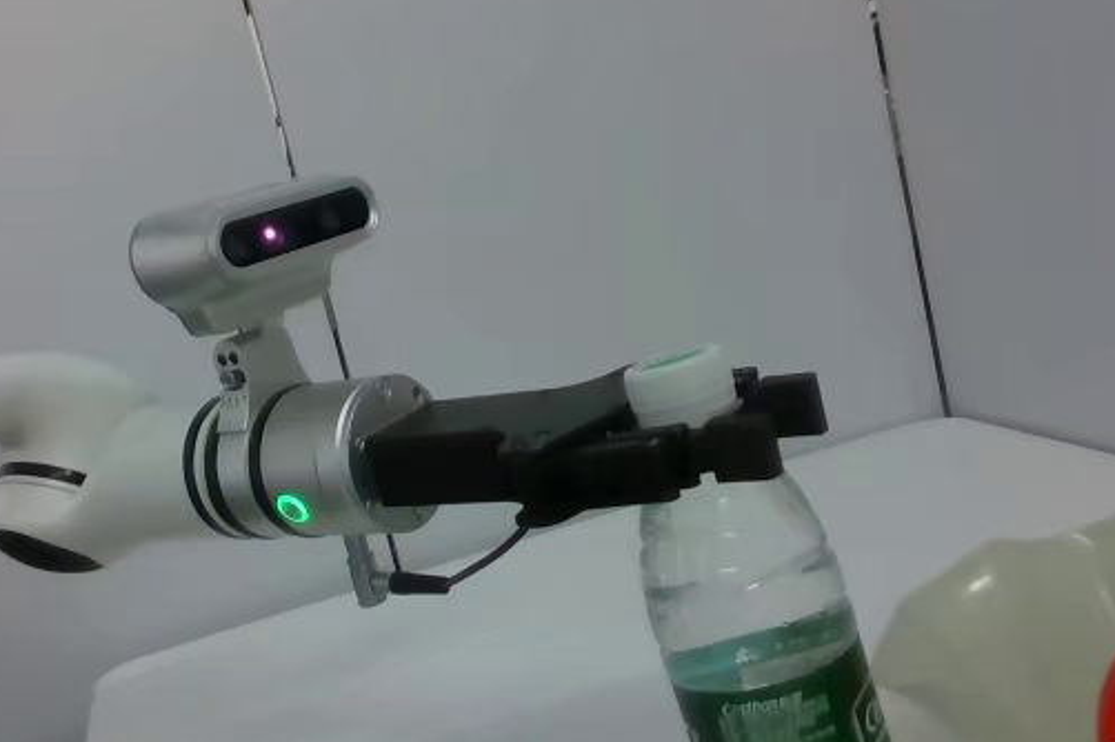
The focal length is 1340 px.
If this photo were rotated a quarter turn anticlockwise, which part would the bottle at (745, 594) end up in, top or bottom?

Top

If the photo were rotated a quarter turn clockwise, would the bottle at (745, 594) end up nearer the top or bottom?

Bottom

